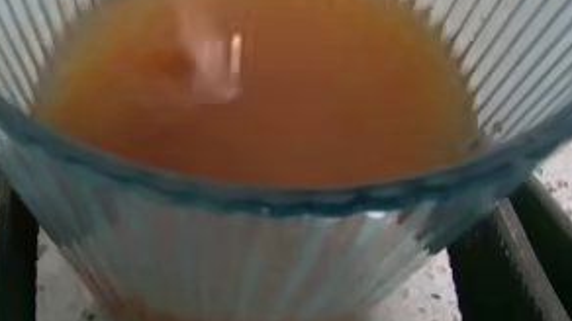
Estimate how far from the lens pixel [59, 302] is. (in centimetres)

Pixel [59, 302] sits about 14.9 cm away.

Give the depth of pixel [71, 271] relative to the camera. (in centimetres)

It's roughly 15.3 cm from the lens.

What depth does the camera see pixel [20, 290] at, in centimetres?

9.2 cm.

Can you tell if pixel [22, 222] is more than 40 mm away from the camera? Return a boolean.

true

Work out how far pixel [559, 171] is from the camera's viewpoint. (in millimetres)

Depth: 186 mm.

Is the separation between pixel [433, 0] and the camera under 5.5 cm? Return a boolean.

false

